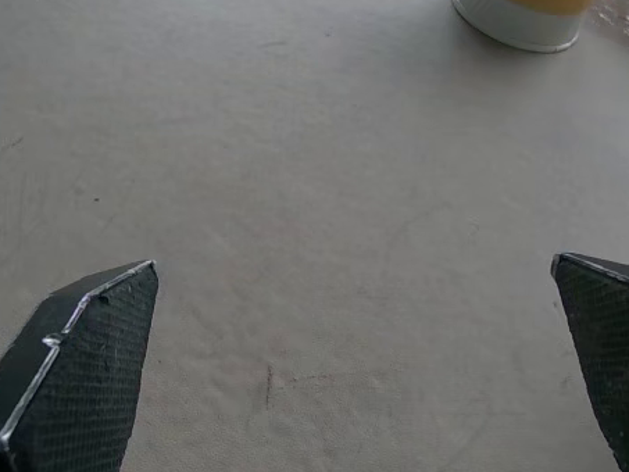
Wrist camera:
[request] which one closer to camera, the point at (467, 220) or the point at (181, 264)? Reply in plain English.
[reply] It looks like the point at (181, 264) is nearer.
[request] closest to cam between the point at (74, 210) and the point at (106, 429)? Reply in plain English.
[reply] The point at (106, 429), it seems.
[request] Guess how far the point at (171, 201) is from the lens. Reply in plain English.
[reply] I'd estimate 17.2 cm.
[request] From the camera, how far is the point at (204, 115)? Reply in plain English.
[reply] The camera is 19.5 cm from the point at (204, 115).
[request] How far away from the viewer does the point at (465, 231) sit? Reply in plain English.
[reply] It's 18.2 cm away.
